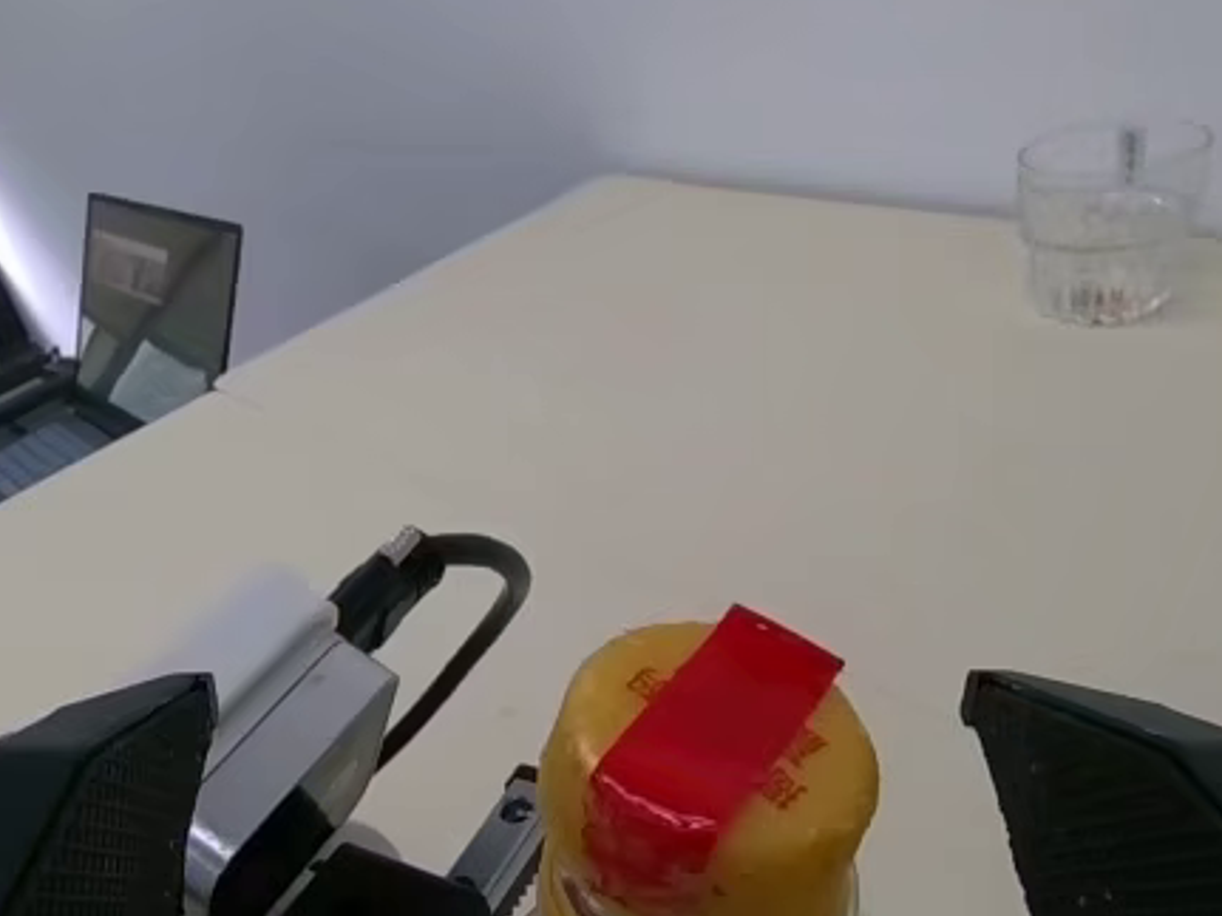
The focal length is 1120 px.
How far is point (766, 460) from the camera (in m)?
0.527
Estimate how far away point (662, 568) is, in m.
0.480
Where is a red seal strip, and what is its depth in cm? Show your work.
Location: (718, 718)
Endpoints: (647, 703), (761, 792)
Size in pixels = √((761 − 647)² + (792 − 703)²) = 145 px
Actual size ≈ 1.1 cm
Distance from the camera = focal length × actual size / size in pixels = 1120 × 1.1 / 145 = 8.5 cm
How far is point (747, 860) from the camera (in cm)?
8.5
